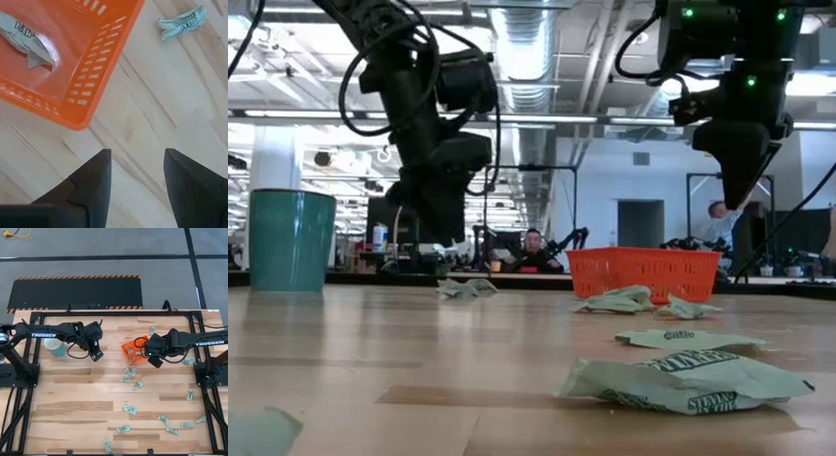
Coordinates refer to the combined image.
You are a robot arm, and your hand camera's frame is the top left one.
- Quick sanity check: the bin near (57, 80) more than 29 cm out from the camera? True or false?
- False.
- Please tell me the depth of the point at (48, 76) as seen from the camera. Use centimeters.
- ~20.0 cm.
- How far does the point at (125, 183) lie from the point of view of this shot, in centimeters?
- ~23.2 cm.
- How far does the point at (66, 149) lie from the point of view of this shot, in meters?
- ~0.211 m.
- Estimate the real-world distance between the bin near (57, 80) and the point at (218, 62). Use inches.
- ~7.2 in.
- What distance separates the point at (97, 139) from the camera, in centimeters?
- ~22.1 cm.
